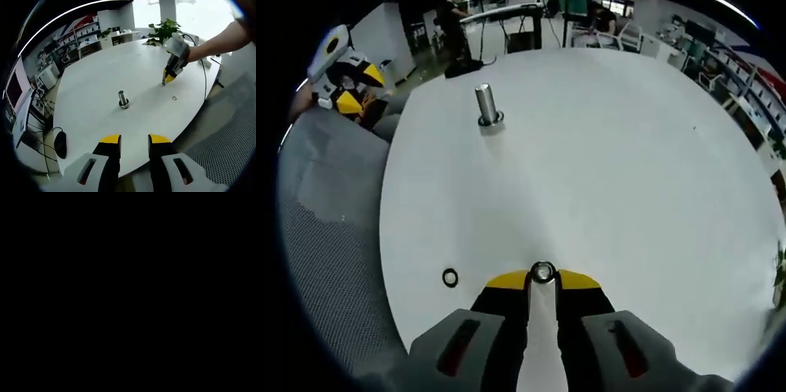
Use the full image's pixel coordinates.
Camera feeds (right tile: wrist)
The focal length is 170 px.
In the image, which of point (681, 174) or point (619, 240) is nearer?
point (619, 240)

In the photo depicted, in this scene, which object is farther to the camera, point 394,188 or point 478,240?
point 394,188

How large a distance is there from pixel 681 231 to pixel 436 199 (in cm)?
28.0

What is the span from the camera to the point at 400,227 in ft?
0.50

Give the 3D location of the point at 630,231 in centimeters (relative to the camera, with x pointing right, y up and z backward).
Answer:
(8.9, -3.5, -14.8)

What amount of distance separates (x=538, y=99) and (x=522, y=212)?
19.4 centimetres

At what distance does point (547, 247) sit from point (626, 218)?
0.271ft

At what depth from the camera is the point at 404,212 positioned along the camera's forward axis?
16.3 cm

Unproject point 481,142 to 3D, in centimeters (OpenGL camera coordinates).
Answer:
(-7.3, 6.7, -20.6)

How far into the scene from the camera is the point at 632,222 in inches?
5.99

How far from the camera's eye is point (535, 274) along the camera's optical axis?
120 mm

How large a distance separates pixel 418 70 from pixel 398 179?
4546 mm

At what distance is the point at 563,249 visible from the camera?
0.14 metres

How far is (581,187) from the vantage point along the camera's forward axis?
172 millimetres

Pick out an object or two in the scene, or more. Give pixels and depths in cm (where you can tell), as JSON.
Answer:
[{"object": "stud", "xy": [487, 105], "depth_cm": 17.8}, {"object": "dark ring", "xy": [449, 277]}, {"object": "small metal washer", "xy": [543, 272], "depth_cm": 12.1}]

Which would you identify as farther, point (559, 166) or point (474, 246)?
point (559, 166)

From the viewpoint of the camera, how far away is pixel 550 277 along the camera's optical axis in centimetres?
11.8

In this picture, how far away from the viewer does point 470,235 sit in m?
0.15
